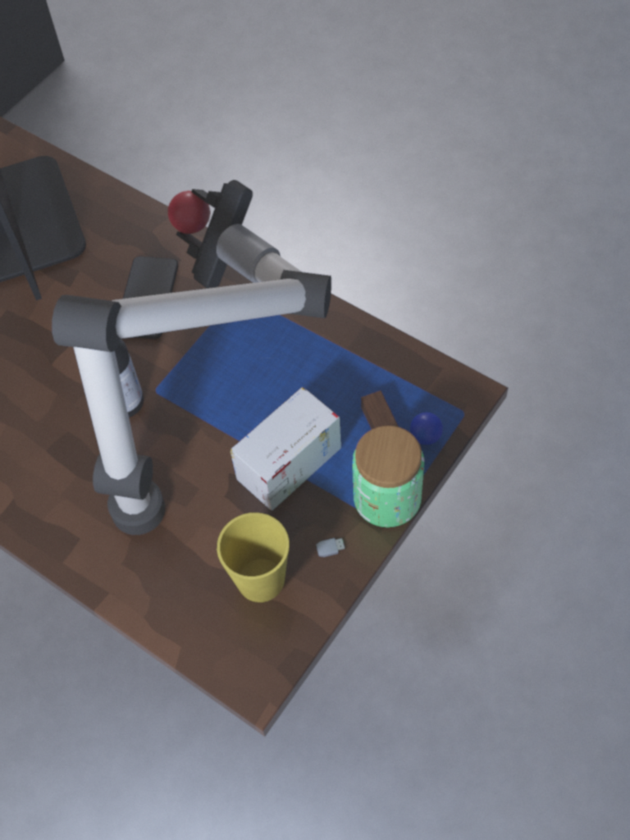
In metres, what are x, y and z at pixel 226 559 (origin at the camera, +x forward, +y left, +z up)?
(1.303, 0.105, -0.167)

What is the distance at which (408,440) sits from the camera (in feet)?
4.320

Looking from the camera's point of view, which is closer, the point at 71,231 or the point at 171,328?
the point at 171,328

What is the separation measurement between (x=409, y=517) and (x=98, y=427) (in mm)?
410

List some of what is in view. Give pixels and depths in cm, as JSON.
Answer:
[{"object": "jar", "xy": [388, 476], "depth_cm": 129.3}, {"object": "ball", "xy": [188, 212], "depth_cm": 142.1}]

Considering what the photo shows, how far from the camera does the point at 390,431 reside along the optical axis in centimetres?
132.4

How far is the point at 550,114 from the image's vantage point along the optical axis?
2.621 m

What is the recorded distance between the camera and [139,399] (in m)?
1.484

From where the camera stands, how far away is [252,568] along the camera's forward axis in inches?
53.86

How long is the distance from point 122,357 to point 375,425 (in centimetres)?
34.0

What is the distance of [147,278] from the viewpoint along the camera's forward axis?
1.605 m

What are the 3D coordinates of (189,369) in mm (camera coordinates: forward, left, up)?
(1529, 177, 71)

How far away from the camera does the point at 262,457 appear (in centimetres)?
135.8

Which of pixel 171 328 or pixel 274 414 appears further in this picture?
pixel 274 414

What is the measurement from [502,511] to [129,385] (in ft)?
3.022

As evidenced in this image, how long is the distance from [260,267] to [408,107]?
1454 millimetres

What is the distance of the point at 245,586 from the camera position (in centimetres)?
128.6

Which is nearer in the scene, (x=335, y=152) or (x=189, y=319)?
(x=189, y=319)
